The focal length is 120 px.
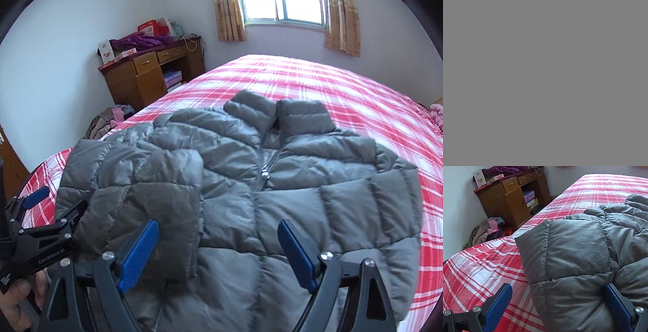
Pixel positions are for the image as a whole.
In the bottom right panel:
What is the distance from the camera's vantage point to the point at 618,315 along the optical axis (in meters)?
0.069

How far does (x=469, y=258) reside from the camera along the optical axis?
0.297m

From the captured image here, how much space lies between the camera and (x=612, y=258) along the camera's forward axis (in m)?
0.112

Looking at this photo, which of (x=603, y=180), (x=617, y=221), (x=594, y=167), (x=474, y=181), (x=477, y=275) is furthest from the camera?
(x=594, y=167)

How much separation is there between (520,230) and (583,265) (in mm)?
284

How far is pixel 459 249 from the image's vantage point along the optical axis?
1.315m

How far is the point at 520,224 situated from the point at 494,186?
0.640 meters

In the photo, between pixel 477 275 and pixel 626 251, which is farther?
pixel 477 275

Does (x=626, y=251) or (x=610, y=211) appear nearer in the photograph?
(x=626, y=251)

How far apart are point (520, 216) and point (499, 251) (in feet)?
4.457

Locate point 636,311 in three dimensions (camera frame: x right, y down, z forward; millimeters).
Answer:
(62, 44, 56)

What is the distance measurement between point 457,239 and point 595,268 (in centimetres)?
171.0

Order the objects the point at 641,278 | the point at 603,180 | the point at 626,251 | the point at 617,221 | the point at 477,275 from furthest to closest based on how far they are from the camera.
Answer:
the point at 603,180
the point at 477,275
the point at 617,221
the point at 626,251
the point at 641,278

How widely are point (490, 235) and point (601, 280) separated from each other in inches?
59.51

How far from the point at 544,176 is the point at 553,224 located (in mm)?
2198

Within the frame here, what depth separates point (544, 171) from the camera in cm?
188.4

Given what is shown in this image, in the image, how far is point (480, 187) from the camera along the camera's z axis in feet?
4.203

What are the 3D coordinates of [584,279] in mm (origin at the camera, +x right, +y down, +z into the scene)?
(34, 28, 100)

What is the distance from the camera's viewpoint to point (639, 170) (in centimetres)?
114.1

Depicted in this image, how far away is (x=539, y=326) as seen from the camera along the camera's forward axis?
0.435 feet

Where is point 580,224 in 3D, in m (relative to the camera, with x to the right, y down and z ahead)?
(0.043, -0.031, 0.143)

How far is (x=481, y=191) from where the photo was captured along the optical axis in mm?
1342

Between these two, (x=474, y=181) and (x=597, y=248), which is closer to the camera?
(x=597, y=248)
